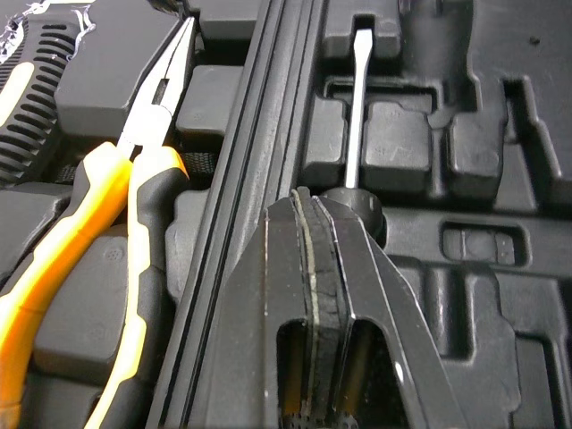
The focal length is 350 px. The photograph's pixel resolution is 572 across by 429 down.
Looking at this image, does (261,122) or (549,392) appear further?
(261,122)

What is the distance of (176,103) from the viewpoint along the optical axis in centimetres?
12.7

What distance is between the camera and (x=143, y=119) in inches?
4.91

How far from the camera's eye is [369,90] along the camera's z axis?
13.3cm

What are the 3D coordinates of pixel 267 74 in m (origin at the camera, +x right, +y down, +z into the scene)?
(-0.007, -0.050, 0.125)

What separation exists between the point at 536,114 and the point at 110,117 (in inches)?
5.72

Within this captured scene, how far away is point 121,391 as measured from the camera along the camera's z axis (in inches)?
3.27

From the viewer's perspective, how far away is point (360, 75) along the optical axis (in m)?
0.127

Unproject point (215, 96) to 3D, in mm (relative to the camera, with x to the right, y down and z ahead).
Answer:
(-25, -42, 125)

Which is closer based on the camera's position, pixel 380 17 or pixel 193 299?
pixel 193 299

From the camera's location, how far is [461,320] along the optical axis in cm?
8.8

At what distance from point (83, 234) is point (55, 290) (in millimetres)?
18

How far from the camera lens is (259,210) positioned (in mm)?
101

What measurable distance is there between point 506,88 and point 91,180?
141mm

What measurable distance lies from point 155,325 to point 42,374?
3.8 centimetres

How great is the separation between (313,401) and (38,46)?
17.6 centimetres

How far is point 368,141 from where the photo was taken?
11.2 centimetres

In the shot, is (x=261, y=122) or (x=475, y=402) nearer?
(x=475, y=402)

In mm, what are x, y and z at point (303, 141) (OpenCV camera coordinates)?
(5, -23, 113)

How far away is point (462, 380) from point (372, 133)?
0.074m

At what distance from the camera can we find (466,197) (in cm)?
10.6
